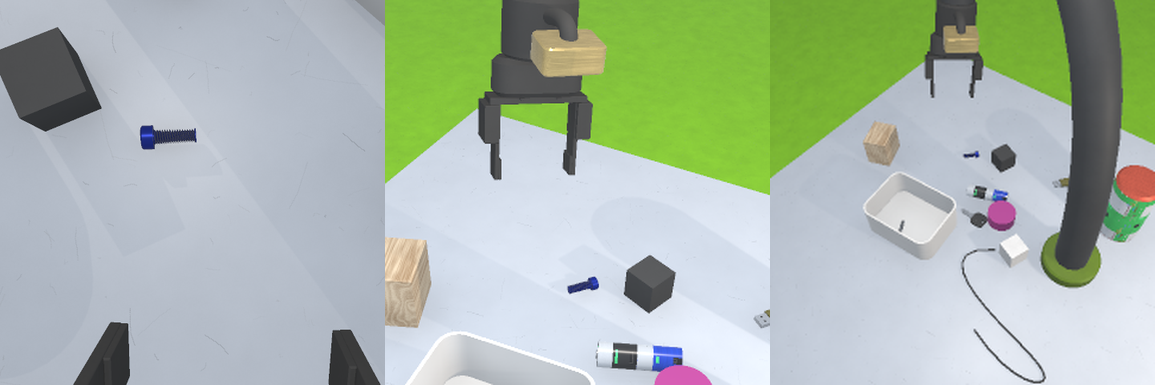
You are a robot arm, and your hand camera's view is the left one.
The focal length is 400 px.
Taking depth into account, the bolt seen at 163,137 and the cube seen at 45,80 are 6.0 cm apart.
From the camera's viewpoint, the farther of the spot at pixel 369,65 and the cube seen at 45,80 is the spot at pixel 369,65.
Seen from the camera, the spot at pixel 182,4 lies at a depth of 21.7 cm.
